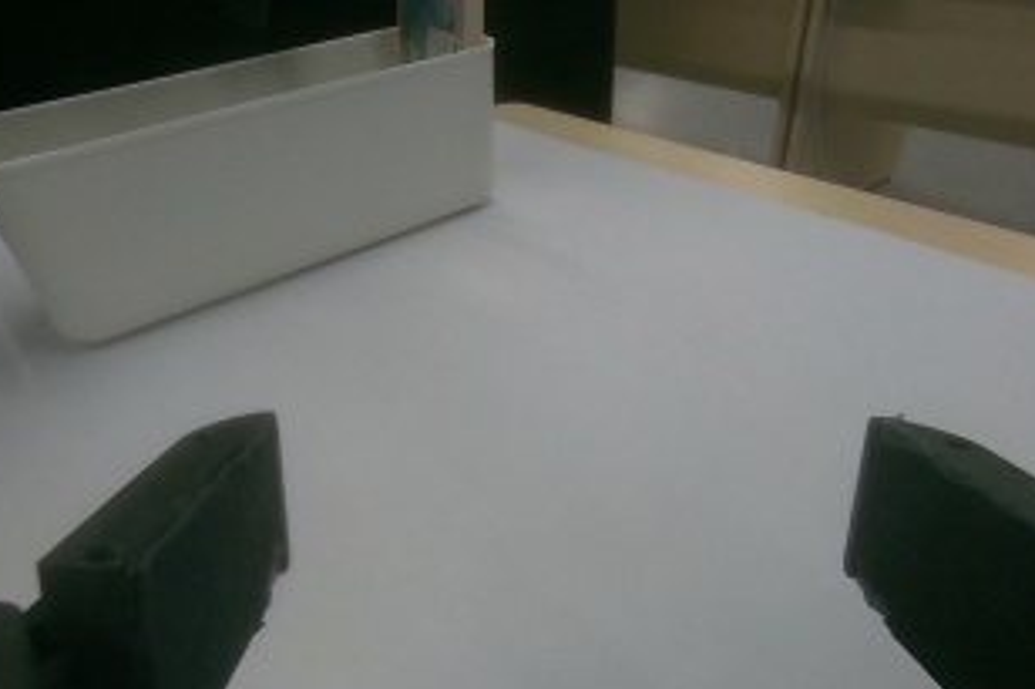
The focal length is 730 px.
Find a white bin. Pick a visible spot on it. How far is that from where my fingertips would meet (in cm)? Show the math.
Where the fingertips would meet: pixel (557, 445), depth ≈ 11.2 cm
White bin: pixel (176, 186), depth ≈ 34.3 cm
Forward = object depth − fingertip depth = 34.3 − 11.2 = 23.1 cm
Right of the fingertips ≈ -16.1 cm
Down from the fingertips ≈ -10.9 cm
Straight-line distance = √(forward² + right² + down²) = √(23.1² + (-16.1)² + (-10.9)²) = 30.2 cm
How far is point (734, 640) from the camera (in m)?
0.21
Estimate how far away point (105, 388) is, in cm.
33.3
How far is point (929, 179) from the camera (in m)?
2.17
